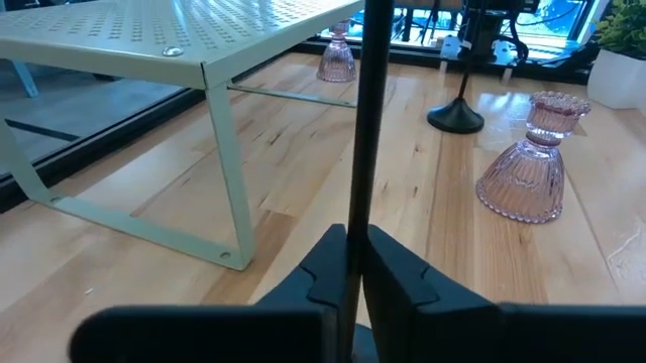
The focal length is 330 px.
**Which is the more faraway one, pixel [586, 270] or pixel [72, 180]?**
pixel [72, 180]

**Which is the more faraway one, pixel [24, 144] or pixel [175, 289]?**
pixel [24, 144]

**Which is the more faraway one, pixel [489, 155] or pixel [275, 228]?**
pixel [489, 155]

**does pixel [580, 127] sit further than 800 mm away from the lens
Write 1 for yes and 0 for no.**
0

